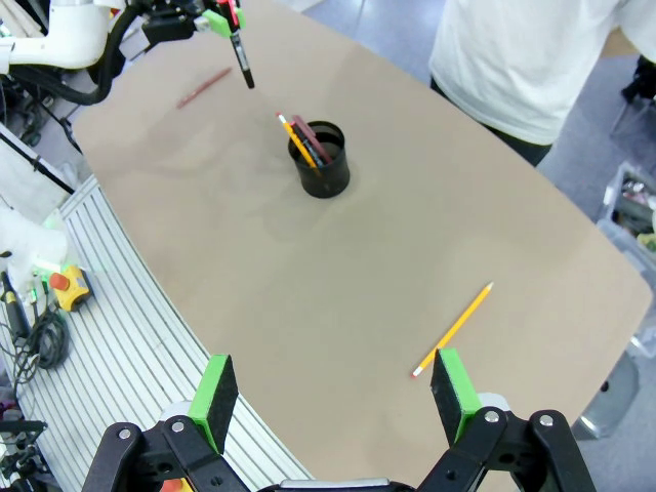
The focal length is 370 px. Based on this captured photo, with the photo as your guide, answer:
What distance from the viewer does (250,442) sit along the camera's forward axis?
61.7 cm

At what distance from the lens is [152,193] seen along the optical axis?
64.5 cm

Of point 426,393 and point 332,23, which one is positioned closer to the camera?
point 426,393

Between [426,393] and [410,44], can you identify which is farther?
[410,44]

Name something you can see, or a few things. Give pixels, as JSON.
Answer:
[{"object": "black mesh holder", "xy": [323, 159]}]

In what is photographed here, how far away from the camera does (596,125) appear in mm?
1619

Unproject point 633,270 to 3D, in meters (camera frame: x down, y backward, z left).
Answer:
(0.027, -0.488, -0.528)

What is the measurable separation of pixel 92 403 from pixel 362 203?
71.7 cm

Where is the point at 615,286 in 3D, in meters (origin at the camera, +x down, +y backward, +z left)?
(0.054, -0.489, -0.479)

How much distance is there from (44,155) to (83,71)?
783mm

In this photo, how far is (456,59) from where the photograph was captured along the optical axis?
0.675 metres

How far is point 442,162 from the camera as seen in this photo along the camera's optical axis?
0.592m

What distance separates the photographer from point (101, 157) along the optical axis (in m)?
0.695

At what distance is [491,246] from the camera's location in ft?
1.767

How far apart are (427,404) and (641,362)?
1.205m

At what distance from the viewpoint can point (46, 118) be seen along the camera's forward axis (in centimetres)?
211.0

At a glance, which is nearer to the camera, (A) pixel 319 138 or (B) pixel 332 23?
(A) pixel 319 138

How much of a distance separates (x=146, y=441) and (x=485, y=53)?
756 millimetres
